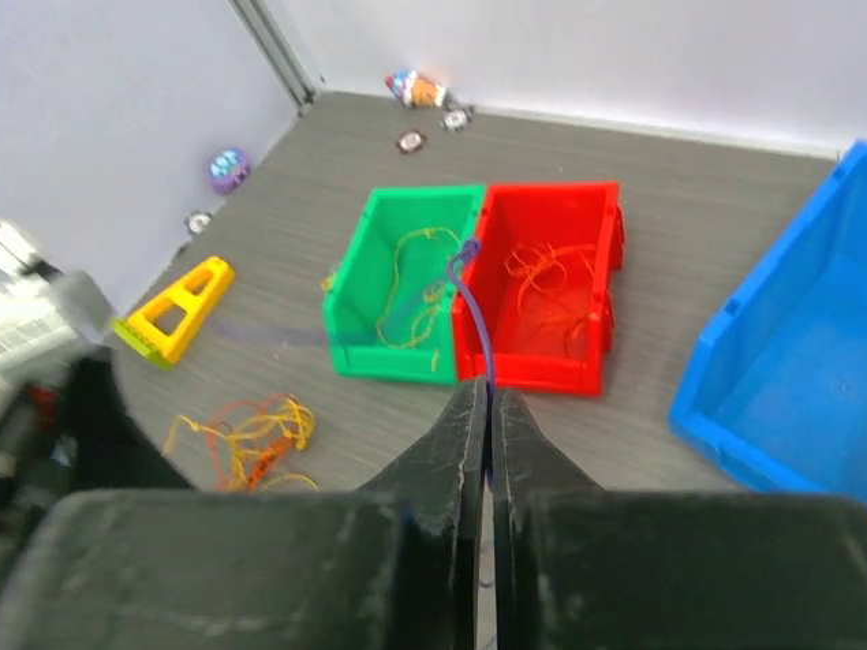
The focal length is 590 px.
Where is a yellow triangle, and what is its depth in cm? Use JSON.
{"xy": [193, 297], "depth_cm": 66.4}
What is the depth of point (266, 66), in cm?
84.7
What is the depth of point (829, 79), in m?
0.524
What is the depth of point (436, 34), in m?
0.698
